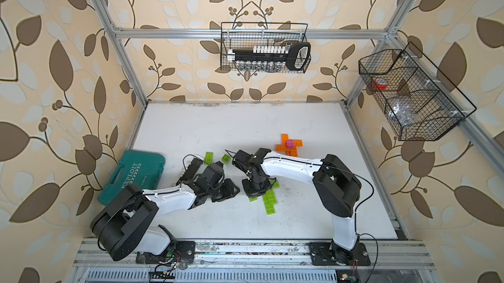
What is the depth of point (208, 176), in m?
0.701
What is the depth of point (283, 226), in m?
0.823
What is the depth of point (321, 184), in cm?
48.6
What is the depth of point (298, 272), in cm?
72.0
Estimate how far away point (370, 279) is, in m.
0.704
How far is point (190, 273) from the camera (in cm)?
72.0
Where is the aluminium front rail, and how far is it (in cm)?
(106, 253), 76.4 cm
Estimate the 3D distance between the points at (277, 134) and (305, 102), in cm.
32.0
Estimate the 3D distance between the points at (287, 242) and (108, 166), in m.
0.800
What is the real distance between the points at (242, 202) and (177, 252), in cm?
29.4
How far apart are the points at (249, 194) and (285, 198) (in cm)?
18.9
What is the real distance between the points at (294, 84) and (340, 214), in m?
0.792
